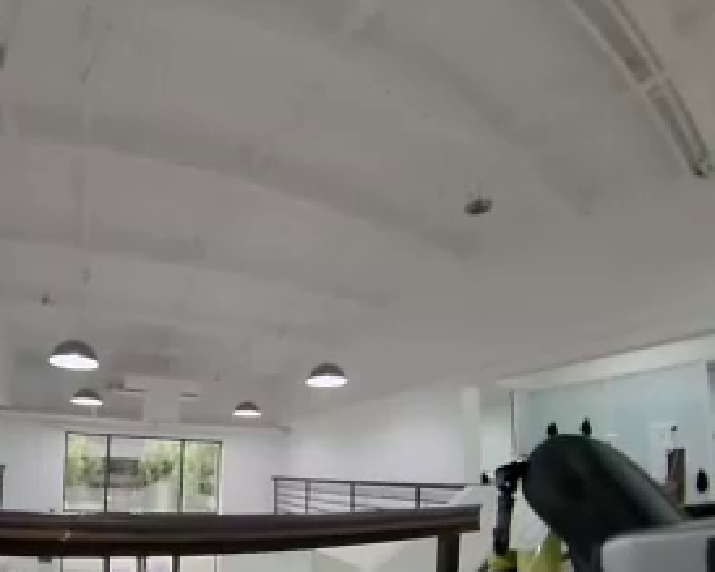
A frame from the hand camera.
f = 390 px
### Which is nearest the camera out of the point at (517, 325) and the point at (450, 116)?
The point at (450, 116)

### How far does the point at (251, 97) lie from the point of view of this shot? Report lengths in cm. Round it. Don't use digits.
Two hundred eighty-five centimetres

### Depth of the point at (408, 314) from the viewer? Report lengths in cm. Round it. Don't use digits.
Five hundred eighty-one centimetres

